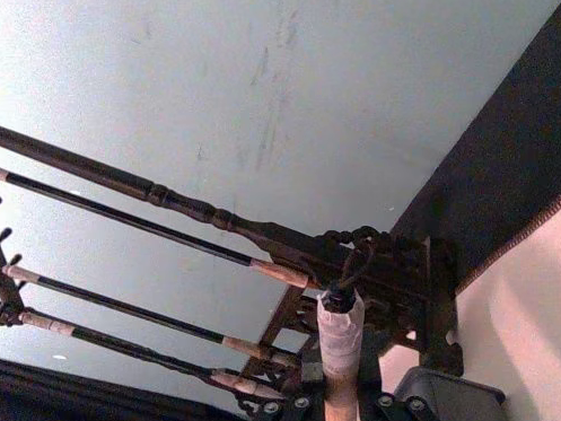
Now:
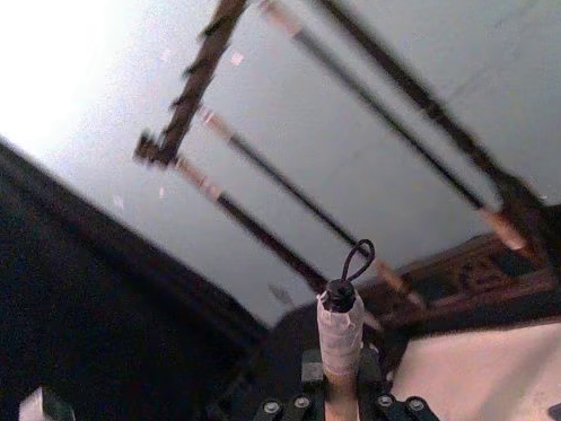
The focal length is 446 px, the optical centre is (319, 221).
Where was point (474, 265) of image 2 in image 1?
[303, 311]
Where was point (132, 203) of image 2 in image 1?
[71, 355]
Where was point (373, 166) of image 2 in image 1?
[239, 239]
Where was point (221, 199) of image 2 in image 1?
[74, 333]
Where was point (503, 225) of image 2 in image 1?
[278, 270]
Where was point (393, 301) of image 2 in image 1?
[276, 367]
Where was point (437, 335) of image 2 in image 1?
hidden
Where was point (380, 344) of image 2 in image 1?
hidden
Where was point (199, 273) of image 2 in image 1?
[166, 394]
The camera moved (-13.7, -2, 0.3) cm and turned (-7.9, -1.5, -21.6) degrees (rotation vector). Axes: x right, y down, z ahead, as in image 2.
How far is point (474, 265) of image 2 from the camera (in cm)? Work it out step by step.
Same point in image 1: (303, 311)
Lens distortion: small
With the camera's turn undone = (303, 311) rotated by (7.9, 1.5, 21.6) degrees = (295, 240)
Disparity in x = 295 - 474 = -179 px
Pixels from centre = 295 - 319 = -24 px
Depth = (focal length * move right - pixels from centre * move ahead) / disparity = (446 * (-13.7) - (-24) * 0.3) / (-179) = (-6110.2 - (-7.2)) / (-179) = -6103 / (-179) = 34.1 cm
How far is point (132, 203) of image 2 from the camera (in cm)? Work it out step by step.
Same point in image 1: (71, 355)
Lens distortion: small
With the camera's turn undone = (71, 355) rotated by (7.9, 1.5, 21.6) degrees = (70, 196)
Disparity in x = 70 - 132 = -62 px
Pixels from centre = 70 - 319 = -249 px
Depth = (focal length * move right - pixels from centre * move ahead) / disparity = (446 * (-13.7) - (-249) * 0.3) / (-62) = (-6110.2 - (-74.7)) / (-62) = -6035.5 / (-62) = 97.3 cm
